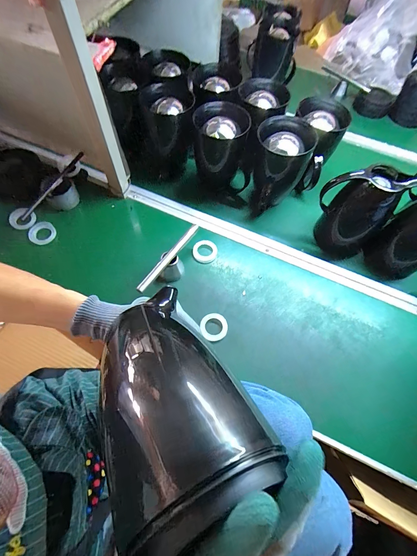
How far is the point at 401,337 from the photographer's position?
573mm

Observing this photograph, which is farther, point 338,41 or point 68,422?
point 338,41

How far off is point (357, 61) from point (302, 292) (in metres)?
1.58

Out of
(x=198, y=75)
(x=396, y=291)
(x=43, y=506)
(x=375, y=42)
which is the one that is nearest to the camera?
(x=43, y=506)

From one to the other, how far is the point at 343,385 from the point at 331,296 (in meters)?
0.19

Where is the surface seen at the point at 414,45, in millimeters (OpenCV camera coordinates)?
(1046, -1181, 1327)

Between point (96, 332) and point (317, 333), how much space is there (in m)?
0.46

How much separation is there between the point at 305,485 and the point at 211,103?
70.5 centimetres

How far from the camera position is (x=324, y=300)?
599 millimetres

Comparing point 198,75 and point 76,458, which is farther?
point 198,75

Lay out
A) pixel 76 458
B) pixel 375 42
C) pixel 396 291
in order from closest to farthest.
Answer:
pixel 76 458 → pixel 396 291 → pixel 375 42

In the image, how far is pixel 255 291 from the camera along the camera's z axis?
0.61m

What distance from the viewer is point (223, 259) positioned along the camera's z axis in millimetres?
631

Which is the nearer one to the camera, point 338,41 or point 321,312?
point 321,312

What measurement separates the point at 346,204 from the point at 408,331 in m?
0.31

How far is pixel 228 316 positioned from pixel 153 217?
1.040 feet

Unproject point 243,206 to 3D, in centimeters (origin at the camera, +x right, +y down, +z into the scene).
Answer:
(9.7, -19.6, 71.7)

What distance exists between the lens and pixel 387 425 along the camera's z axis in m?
0.49

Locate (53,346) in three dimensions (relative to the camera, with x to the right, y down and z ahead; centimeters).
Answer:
(-37.8, 16.8, 63.5)

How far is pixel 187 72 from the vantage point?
0.69 metres

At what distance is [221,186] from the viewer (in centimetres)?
75.9

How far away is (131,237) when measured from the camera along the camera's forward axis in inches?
26.16

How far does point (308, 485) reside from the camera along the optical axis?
6.53 inches
